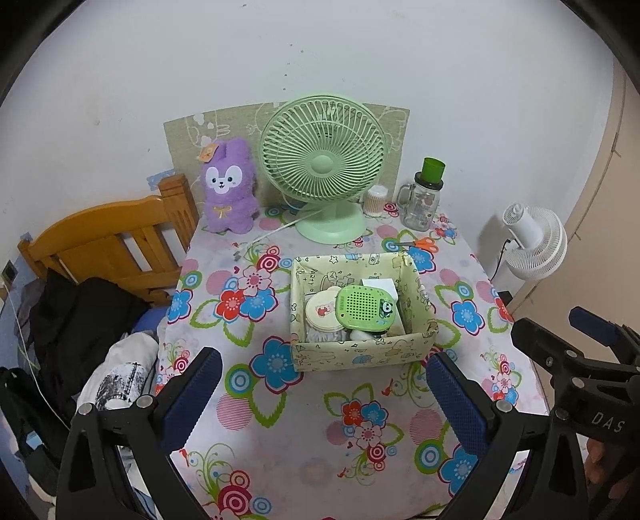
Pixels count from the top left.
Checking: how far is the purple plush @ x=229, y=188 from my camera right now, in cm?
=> 49.3
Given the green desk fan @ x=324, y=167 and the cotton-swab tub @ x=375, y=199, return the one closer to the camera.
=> green desk fan
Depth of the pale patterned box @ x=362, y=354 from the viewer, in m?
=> 0.312
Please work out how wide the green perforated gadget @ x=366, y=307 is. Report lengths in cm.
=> 9.6
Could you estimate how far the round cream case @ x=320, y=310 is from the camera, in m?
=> 0.379
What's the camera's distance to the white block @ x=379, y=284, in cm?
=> 40.2
